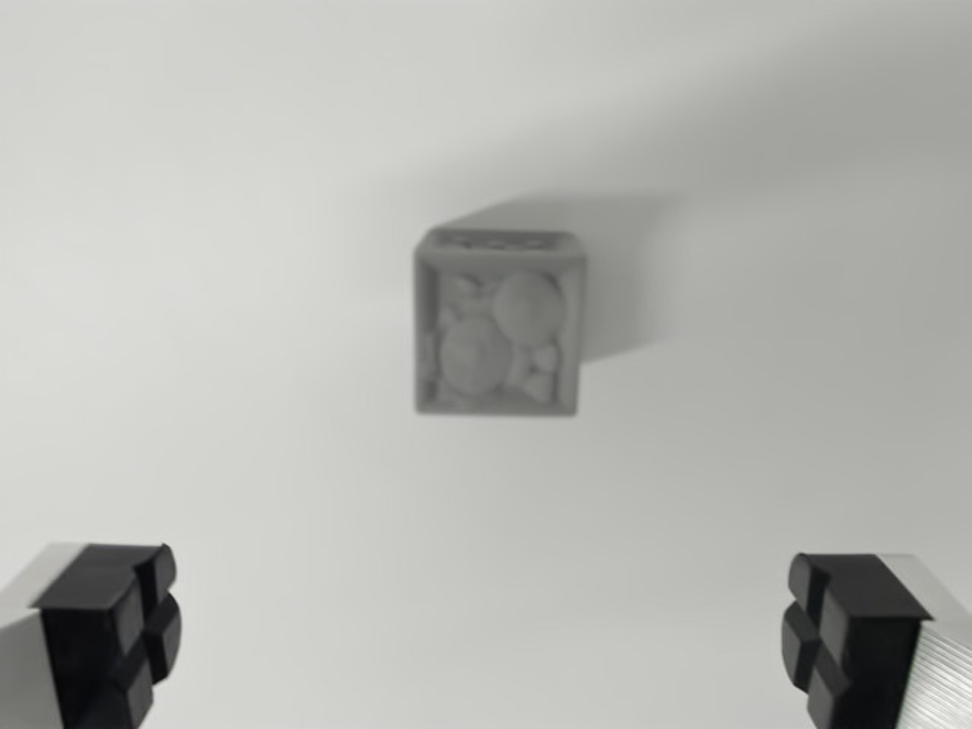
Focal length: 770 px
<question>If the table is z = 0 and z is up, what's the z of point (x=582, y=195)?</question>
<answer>0.0 inches</answer>
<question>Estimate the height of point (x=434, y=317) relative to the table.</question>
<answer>1.9 inches</answer>
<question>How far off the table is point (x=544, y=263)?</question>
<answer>2.0 inches</answer>
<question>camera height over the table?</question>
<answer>11.3 inches</answer>
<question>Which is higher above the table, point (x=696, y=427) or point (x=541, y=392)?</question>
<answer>Point (x=541, y=392)</answer>
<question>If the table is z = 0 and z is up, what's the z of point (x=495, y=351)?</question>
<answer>2.0 inches</answer>
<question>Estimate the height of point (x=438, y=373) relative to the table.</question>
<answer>2.0 inches</answer>
